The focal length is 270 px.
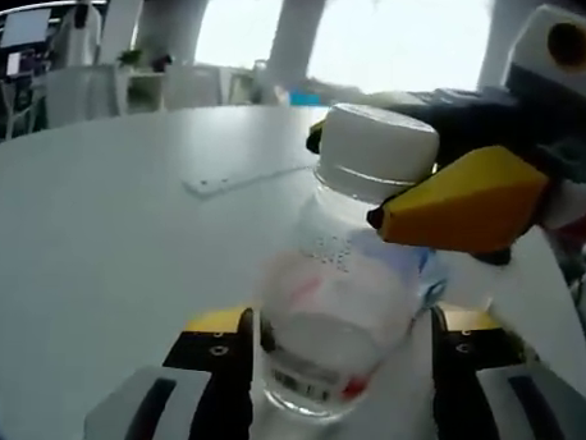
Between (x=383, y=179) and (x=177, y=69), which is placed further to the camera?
(x=177, y=69)

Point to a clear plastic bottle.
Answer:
(339, 315)

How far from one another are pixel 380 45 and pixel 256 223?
2.620 metres

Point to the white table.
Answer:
(90, 212)

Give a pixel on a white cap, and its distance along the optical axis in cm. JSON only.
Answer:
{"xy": [378, 151], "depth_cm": 6.4}

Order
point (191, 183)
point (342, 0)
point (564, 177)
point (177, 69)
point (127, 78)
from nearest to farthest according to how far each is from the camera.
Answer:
point (564, 177), point (191, 183), point (177, 69), point (342, 0), point (127, 78)

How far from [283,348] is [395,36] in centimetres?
279.5

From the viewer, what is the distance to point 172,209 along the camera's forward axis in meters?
0.331

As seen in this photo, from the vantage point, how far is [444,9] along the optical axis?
1.636m

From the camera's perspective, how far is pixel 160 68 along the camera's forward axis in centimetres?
257.7

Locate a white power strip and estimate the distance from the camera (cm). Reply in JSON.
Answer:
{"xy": [238, 182], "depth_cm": 43.4}

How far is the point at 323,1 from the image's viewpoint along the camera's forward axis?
7.413ft

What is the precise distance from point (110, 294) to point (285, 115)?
0.984 meters

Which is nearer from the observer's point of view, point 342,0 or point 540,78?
point 540,78

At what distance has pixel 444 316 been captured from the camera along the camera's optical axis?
0.093m

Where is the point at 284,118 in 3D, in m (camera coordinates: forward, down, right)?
(0.976, -0.381, -0.038)

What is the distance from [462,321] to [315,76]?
9.886 ft

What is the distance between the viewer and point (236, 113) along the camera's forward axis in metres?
0.924

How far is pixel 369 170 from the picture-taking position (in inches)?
2.64

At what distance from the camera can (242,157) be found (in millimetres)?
532

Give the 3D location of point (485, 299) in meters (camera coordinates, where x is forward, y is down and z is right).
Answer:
(0.261, 0.106, 0.229)
